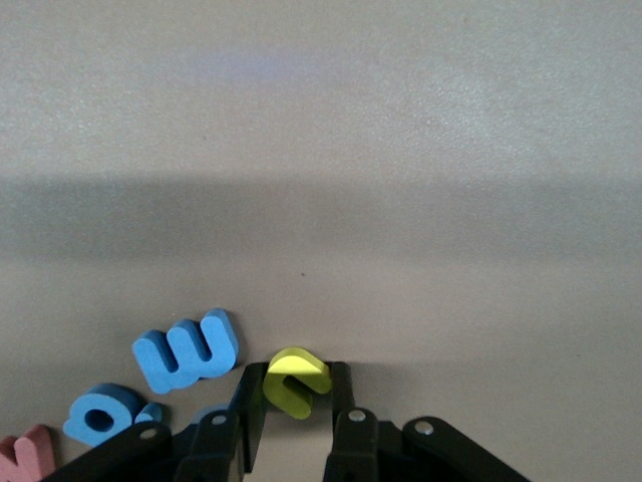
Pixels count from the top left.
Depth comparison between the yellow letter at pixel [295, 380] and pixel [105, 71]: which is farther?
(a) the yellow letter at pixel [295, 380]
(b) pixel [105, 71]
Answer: (a) the yellow letter at pixel [295, 380]
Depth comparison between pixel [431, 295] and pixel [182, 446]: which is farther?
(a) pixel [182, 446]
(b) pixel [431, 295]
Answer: (b) pixel [431, 295]
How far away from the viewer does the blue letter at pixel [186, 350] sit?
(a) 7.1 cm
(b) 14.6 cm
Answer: (b) 14.6 cm
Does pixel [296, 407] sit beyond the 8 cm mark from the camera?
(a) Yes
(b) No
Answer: (a) Yes
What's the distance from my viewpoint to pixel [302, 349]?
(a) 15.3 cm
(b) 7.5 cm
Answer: (a) 15.3 cm
